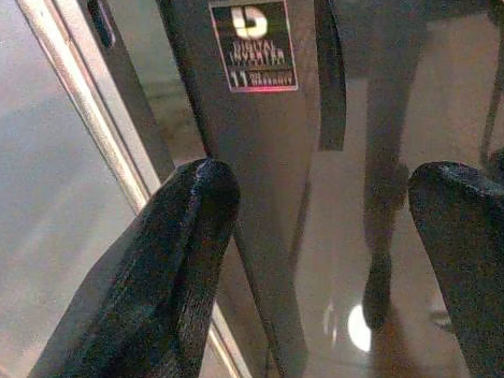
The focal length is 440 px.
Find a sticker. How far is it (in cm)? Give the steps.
Pixel: (250, 27)
Endpoints: (220, 51), (290, 41)
Span in the image = √((290 − 220)² + (51 − 41)²) = 71 px
Physical span ≈ 4.3 cm
Depth = focal length × physical span / span in the image = 440 × 4.3 / 71 = 26.6 cm
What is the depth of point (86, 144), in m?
0.24
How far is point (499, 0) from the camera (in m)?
0.21
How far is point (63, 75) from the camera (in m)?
0.23
